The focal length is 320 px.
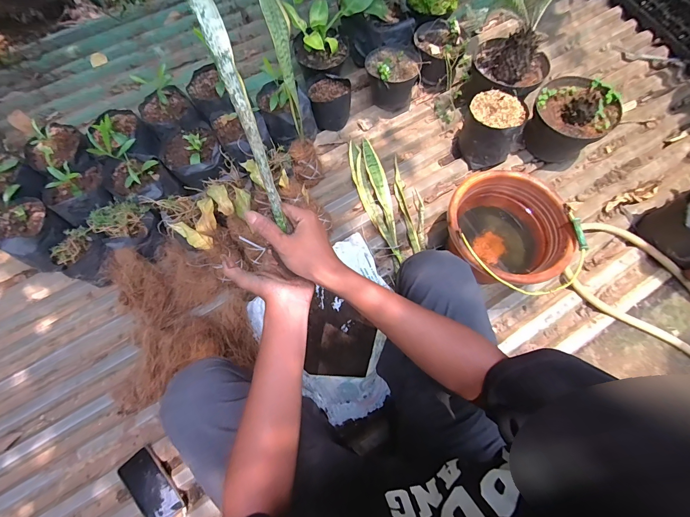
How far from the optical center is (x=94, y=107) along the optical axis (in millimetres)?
1070

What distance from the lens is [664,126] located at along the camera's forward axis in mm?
1076

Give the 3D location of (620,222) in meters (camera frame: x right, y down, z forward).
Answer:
(0.780, -0.102, 0.901)

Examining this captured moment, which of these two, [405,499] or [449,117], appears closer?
[405,499]

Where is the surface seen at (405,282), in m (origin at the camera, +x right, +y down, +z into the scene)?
(0.088, 0.035, 0.464)

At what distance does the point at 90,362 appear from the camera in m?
0.788

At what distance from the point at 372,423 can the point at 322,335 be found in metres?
0.230

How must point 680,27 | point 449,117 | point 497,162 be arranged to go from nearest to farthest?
point 497,162 < point 449,117 < point 680,27

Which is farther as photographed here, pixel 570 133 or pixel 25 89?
pixel 25 89

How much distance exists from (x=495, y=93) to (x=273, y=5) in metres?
0.617

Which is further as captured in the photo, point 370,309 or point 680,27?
point 680,27

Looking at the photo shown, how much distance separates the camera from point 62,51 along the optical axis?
1158 millimetres

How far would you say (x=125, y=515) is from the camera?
2.259ft

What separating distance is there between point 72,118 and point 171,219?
0.618 metres

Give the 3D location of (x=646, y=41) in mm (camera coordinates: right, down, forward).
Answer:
(1171, -841, 1234)

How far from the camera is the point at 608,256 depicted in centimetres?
88.0

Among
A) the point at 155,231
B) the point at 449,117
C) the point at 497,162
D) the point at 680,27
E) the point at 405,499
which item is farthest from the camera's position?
the point at 680,27

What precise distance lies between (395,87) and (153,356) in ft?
3.243

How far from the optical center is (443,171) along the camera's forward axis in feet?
3.214

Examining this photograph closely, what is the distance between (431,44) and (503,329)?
0.909 metres

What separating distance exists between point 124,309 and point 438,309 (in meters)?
0.836

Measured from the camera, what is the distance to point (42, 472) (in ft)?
2.336

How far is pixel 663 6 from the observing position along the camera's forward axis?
3.958 ft
